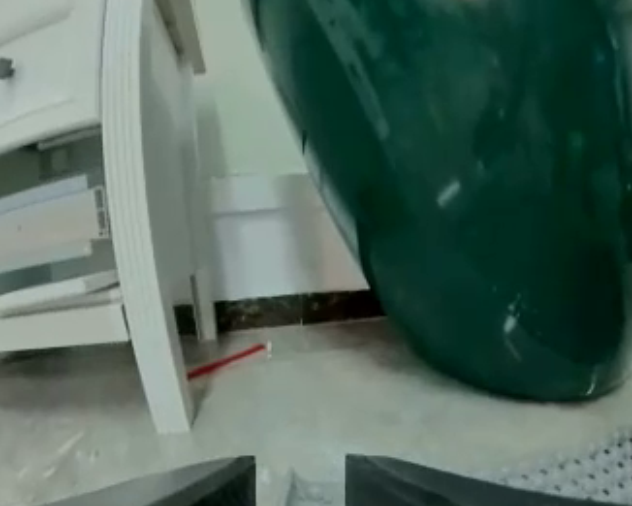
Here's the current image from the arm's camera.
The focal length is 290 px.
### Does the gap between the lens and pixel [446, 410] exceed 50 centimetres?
Nope

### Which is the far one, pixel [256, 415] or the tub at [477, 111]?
Pixel [256, 415]

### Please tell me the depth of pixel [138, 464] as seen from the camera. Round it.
26 centimetres

